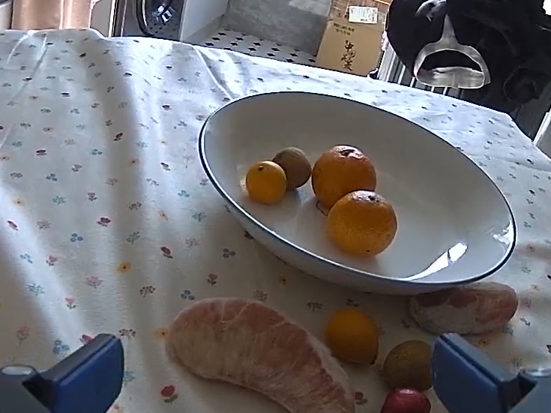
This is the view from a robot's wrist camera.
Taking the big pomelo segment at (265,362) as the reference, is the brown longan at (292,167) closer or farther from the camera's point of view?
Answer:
farther
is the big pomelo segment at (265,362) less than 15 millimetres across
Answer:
no
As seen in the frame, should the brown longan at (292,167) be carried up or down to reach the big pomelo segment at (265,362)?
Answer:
down
